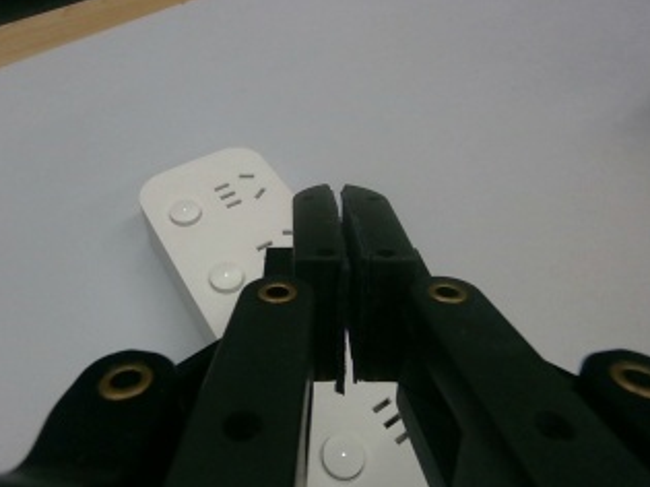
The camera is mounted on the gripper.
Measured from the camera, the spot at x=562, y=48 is 39 cm away.
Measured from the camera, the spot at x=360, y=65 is 35 cm away.
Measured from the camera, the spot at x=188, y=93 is 32 cm away.
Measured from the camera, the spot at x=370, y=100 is 33 cm away.
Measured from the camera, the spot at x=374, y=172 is 28 cm away.
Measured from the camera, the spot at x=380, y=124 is 31 cm away.
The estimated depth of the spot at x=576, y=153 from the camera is 30 cm.
